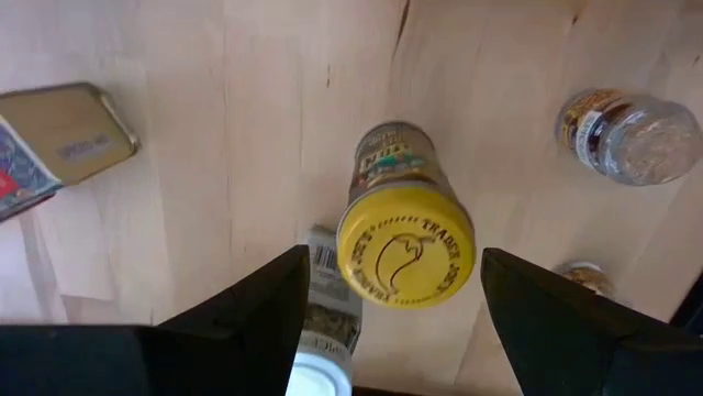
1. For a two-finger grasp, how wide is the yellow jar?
43 mm
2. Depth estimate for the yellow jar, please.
122 mm
